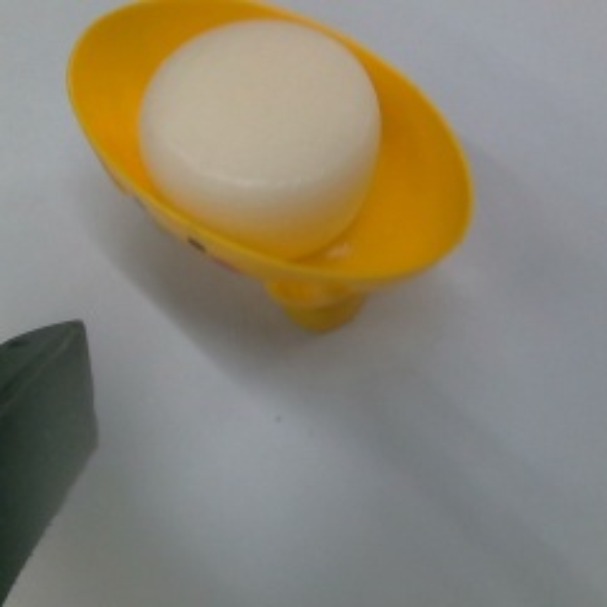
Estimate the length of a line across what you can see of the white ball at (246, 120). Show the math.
True size ≈ 6.9 cm
Endpoints: (154, 74), (369, 182)
Size in pixels = √((369 − 154)² + (182 − 74)²) = 241 px
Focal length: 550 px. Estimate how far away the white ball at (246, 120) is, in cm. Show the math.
Distance = focal length × true size / size in pixels = 550 × 6.9 / 241 = 15.7 cm
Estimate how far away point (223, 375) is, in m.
0.179
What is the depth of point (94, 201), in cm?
20.8
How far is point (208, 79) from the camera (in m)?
0.154
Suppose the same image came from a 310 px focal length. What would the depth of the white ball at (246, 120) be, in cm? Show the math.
Distance = focal length × true size / size in pixels = 310 × 6.9 / 241 = 8.9 cm
